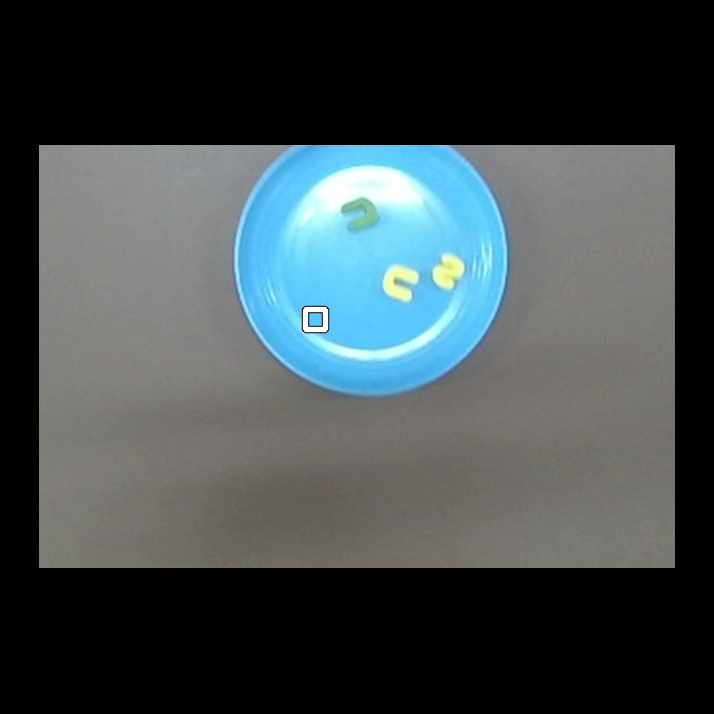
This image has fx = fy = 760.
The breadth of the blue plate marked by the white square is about 7.8 inches.
